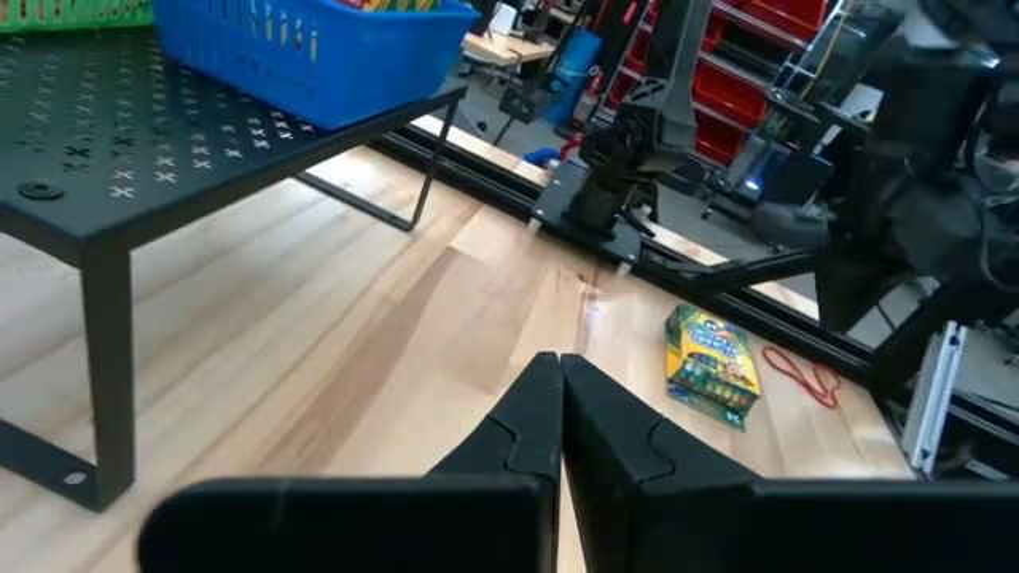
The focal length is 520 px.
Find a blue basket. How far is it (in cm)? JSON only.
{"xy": [338, 62], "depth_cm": 21.4}
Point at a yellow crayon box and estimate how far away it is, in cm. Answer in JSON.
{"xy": [709, 357], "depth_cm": 44.1}
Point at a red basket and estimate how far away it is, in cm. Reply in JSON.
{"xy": [723, 93], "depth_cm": 361.5}
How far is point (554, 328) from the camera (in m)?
0.429
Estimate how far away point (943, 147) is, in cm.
34.6
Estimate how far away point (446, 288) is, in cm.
41.7
